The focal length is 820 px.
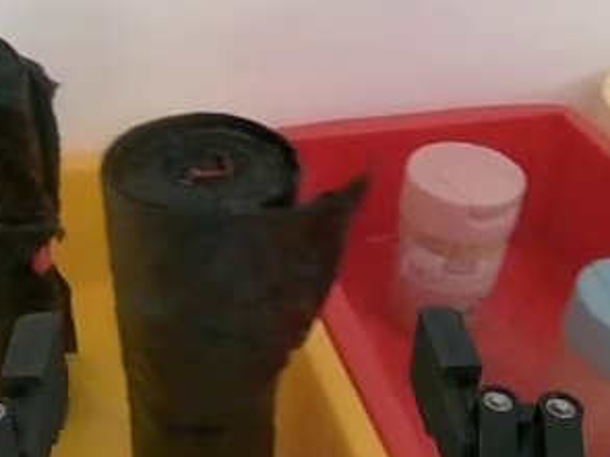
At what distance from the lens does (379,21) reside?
0.419 meters

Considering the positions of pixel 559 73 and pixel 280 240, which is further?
pixel 559 73

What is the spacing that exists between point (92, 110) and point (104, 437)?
0.151m

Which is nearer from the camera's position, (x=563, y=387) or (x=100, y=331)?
(x=563, y=387)

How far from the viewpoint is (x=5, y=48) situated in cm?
25.6

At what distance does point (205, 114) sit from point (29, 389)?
0.094 m

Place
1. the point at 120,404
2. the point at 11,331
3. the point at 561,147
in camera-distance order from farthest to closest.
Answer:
1. the point at 561,147
2. the point at 120,404
3. the point at 11,331

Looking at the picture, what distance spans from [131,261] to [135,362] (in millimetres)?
40

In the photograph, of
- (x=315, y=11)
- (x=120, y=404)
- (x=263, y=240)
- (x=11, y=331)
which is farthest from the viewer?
(x=315, y=11)

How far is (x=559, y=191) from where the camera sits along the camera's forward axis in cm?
46.4

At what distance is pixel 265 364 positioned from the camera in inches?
8.61

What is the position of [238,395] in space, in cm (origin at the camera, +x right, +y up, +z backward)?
(-1.9, -4.6, -22.3)

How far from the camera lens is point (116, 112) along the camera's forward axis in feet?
1.255

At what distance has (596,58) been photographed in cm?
50.4

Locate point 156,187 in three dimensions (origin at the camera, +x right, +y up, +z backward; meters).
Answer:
(-0.035, 0.010, -0.191)

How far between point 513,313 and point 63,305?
237 mm

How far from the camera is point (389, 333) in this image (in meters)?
0.411

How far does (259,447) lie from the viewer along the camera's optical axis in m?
0.244

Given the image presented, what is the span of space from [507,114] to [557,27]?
5.8cm

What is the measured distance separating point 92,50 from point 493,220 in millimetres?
191

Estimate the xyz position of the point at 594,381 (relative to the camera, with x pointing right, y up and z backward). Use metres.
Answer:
(0.105, -0.056, -0.307)

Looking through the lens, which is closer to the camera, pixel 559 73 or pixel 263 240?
pixel 263 240

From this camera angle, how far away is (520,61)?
0.479 m
